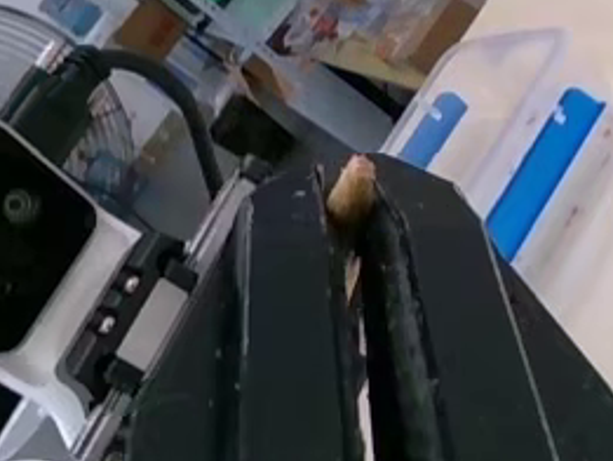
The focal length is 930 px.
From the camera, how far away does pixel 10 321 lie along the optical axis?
0.710 feet

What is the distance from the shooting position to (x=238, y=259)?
75mm

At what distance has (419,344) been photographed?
6.8 cm

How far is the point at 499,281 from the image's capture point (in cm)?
7.4

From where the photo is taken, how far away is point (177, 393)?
0.217 ft

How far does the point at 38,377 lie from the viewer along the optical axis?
8.76 inches

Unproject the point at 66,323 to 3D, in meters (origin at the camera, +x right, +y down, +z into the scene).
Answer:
(-0.058, 0.022, 0.226)

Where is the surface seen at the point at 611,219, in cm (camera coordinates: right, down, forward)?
(15.6, -0.6, 48.0)

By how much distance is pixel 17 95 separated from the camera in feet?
0.746

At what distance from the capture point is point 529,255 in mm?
463

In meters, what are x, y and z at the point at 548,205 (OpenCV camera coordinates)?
(0.118, -0.013, 0.456)

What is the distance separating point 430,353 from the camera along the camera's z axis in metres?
0.066
